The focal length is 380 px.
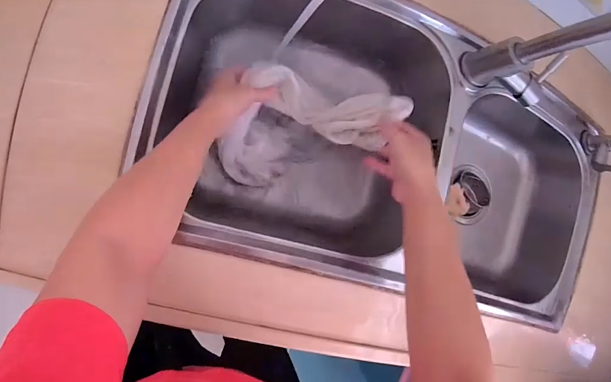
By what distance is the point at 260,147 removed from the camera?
22.09 inches

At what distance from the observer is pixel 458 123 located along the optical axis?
0.482 m

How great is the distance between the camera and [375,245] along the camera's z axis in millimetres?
598

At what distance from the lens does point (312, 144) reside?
23.65 inches

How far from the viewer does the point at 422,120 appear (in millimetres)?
605

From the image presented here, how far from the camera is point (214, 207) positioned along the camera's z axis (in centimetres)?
56.2

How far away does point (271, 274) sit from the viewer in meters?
0.422

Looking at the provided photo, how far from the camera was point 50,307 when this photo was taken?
187mm

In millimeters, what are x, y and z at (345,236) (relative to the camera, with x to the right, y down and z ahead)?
(63, 71, 594)

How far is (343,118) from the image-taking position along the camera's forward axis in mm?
550
